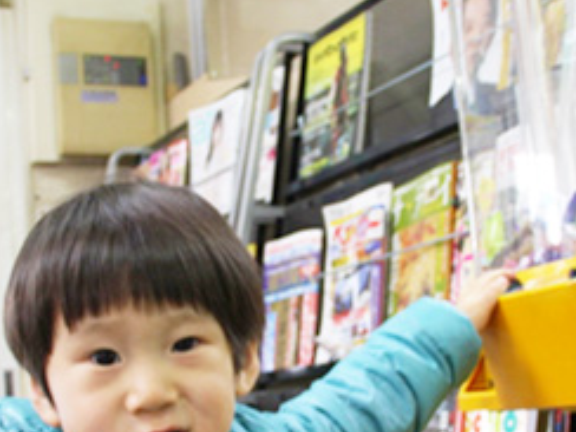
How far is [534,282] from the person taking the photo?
126 centimetres

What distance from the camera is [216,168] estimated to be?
3.14 meters

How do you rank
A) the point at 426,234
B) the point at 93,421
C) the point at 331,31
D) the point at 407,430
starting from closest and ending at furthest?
the point at 93,421 → the point at 407,430 → the point at 426,234 → the point at 331,31

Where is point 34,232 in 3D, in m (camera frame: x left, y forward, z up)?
(0.23, 1.09, -0.02)

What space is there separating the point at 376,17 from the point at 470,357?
4.63 feet

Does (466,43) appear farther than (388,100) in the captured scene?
No

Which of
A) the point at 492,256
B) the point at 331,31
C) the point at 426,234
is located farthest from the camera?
the point at 331,31

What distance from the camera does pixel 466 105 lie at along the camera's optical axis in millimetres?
1657

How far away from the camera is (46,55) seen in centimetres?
418

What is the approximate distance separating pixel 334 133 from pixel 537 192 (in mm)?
1245

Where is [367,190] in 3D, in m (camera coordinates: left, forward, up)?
(-0.17, 2.49, 0.05)

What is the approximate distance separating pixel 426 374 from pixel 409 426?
59mm

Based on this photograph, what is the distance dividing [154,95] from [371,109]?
69.5 inches

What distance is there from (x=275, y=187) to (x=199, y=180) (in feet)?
1.43

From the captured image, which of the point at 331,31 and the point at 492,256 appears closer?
the point at 492,256

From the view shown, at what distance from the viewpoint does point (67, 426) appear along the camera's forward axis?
0.98 m

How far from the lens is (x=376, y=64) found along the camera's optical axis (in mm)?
2555

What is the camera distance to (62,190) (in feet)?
13.6

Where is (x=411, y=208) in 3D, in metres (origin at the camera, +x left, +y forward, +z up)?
(-0.24, 2.27, 0.01)

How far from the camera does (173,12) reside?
440 cm

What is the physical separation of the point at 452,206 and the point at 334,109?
612 mm

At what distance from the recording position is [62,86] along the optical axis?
162 inches
